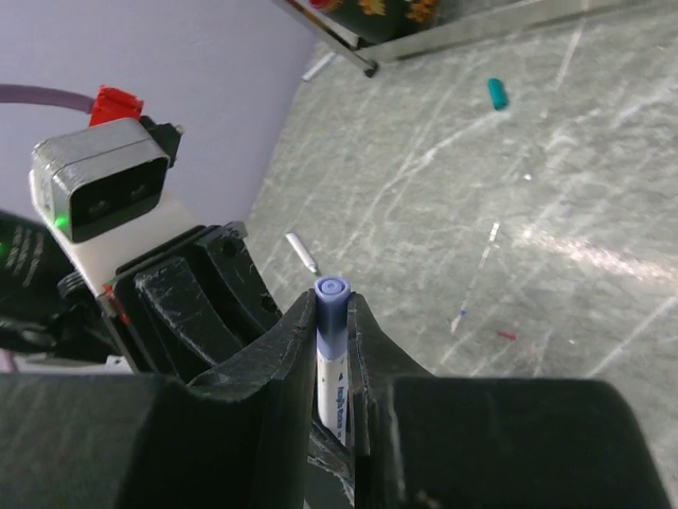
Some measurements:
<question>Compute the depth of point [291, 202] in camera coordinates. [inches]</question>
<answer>25.6</answer>
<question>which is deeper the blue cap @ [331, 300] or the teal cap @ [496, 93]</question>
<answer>teal cap</answer>
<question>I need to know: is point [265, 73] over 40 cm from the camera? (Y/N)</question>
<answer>Y</answer>
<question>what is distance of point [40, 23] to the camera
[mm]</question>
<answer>566</answer>
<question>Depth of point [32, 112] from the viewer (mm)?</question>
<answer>586</answer>
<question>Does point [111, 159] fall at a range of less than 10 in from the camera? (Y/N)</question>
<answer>Y</answer>
